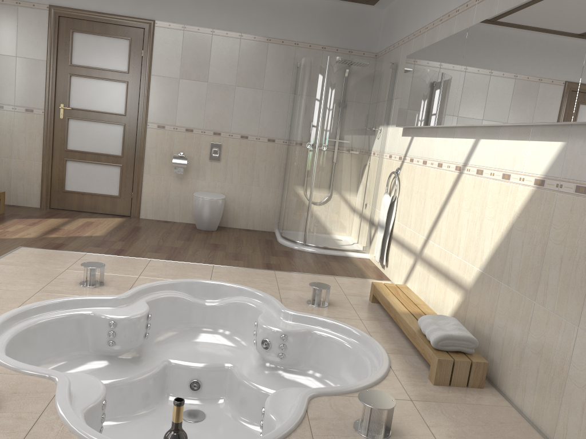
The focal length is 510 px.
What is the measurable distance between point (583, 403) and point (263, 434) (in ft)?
4.20

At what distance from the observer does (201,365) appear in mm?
3252

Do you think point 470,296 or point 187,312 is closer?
point 470,296

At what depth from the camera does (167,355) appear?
130 inches

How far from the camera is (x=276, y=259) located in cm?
458

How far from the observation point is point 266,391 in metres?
3.03

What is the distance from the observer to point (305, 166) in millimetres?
5041

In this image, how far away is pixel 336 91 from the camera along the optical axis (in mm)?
4831

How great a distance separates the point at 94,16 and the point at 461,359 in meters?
4.90

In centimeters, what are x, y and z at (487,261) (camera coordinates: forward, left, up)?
(276, -106, -23)

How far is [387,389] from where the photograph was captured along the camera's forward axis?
2.37 meters

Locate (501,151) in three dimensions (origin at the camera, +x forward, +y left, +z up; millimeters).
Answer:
(2744, -1125, 367)

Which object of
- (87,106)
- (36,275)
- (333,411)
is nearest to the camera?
(333,411)

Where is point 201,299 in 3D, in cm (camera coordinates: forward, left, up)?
(363, 66, -57)

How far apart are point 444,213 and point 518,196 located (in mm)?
867

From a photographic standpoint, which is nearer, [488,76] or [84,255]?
[488,76]

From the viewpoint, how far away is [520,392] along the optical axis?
7.68 feet

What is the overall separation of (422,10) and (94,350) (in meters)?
3.64

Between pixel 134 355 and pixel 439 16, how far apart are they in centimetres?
327

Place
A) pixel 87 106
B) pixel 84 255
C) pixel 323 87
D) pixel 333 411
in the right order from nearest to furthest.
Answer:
pixel 333 411, pixel 84 255, pixel 323 87, pixel 87 106

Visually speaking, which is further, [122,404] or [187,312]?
[187,312]

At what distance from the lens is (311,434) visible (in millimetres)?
1932

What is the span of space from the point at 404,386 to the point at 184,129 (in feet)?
13.2
